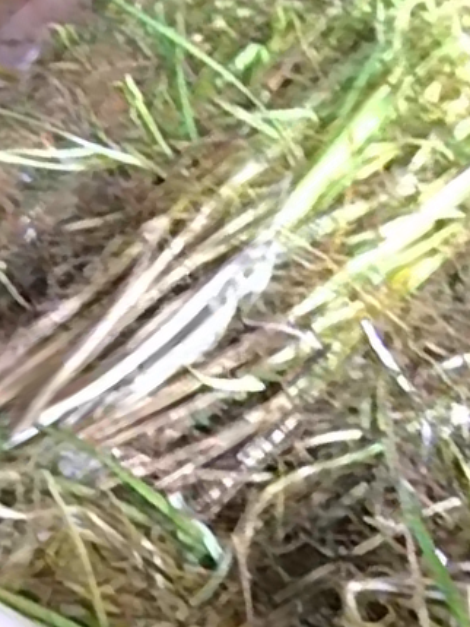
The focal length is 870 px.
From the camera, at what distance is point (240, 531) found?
2.179 ft

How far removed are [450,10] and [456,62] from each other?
0.10 m

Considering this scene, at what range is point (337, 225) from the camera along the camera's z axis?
28.85 inches

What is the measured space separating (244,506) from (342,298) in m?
0.19

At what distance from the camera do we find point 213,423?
0.70 meters

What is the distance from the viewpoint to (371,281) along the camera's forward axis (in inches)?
28.80

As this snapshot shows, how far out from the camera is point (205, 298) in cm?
67.3

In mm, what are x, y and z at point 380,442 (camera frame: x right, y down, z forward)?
(116, 105, 704)

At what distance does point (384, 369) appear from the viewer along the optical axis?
0.71 meters

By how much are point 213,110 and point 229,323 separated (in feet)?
0.73

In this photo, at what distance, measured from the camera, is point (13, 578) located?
1.804 ft

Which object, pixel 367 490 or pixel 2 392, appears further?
pixel 367 490

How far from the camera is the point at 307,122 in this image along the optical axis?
2.507 feet

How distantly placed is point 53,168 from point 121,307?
0.18 meters

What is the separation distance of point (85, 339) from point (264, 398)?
0.506ft

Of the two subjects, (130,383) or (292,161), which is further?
(292,161)

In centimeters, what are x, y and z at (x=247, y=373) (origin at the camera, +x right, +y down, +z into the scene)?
(0.9, 4.8, 68.9)

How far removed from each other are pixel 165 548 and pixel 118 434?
93 mm

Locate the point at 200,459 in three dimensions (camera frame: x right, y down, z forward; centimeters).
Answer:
(-2.8, 11.5, 67.5)

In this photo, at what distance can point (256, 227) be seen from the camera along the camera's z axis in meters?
0.70
